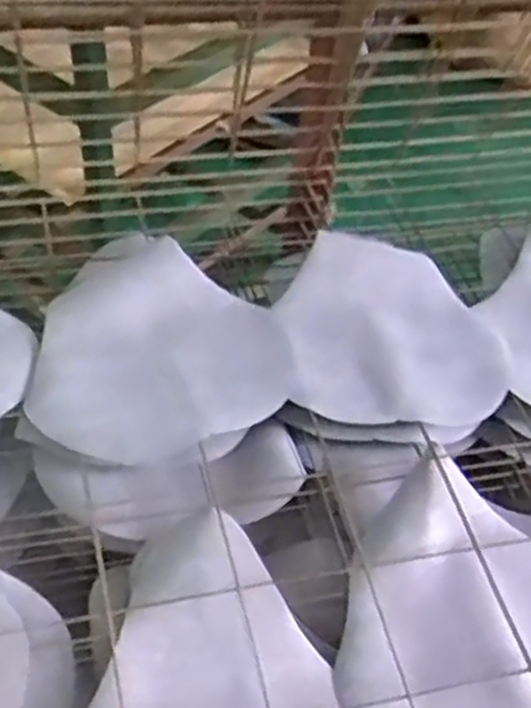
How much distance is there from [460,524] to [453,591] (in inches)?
2.37

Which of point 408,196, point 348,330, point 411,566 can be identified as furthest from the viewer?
point 408,196

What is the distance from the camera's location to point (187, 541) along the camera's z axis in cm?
65.5

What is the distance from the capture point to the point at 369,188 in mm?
967

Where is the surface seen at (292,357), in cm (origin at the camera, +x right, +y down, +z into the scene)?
(2.5, 0.5, 75.7)

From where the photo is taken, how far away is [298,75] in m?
0.893

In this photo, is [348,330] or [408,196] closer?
[348,330]

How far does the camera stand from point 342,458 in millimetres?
732

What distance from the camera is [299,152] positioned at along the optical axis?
94.3 cm

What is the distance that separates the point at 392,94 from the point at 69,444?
1.739 ft

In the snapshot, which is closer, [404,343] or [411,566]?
[411,566]

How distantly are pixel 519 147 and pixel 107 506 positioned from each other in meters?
0.651

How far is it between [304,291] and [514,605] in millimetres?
366

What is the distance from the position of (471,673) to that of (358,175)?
58.6cm

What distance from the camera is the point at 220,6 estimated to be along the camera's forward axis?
0.765 m

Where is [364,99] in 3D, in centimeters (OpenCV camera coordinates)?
(11.0, -27.9, 92.8)

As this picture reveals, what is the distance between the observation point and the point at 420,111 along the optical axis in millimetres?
918

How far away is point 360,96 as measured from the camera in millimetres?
923

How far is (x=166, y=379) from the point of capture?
2.330 ft

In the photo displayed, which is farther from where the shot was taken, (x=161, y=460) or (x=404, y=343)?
(x=404, y=343)

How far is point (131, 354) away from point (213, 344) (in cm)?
8.2

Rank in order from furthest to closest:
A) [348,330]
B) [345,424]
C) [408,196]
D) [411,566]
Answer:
1. [408,196]
2. [348,330]
3. [345,424]
4. [411,566]

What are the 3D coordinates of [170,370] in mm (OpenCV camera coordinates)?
(-86, 17, 717)
